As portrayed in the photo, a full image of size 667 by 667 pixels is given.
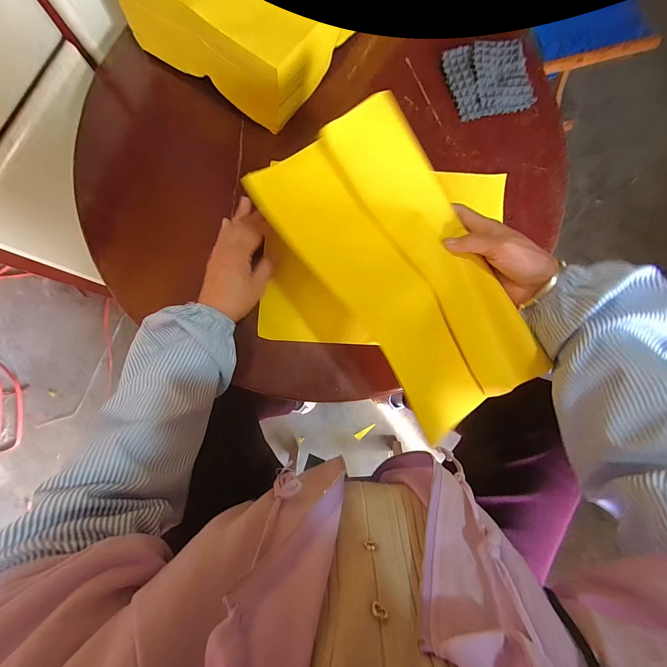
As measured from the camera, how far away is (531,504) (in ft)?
1.267

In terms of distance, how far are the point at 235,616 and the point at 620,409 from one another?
1.083 feet

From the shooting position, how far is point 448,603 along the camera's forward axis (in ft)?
0.640

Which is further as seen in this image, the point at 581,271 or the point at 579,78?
the point at 579,78

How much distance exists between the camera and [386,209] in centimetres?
33.8

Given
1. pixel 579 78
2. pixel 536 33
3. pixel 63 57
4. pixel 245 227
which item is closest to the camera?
pixel 245 227

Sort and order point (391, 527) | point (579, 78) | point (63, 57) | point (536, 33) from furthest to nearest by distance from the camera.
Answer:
point (579, 78) > point (536, 33) > point (63, 57) > point (391, 527)

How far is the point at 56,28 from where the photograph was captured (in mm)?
445

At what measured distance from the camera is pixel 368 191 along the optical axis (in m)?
0.333

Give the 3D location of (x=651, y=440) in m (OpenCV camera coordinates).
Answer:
(0.260, 0.088, 0.249)

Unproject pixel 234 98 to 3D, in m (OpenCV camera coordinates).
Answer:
(-0.145, -0.346, 0.448)

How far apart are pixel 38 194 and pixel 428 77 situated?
664 millimetres

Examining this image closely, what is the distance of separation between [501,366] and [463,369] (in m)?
0.044

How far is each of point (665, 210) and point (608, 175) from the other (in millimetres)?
244

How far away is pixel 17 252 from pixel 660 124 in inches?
74.42

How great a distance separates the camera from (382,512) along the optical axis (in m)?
0.274

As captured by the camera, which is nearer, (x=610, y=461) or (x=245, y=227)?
(x=610, y=461)

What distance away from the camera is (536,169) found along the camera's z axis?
47.3 centimetres

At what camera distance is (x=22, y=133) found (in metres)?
0.458

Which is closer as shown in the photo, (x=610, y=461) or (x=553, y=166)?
(x=610, y=461)

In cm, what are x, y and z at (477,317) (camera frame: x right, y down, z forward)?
(16.7, -1.8, 35.1)

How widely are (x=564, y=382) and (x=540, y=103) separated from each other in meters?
0.458

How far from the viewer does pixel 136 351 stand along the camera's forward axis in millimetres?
347
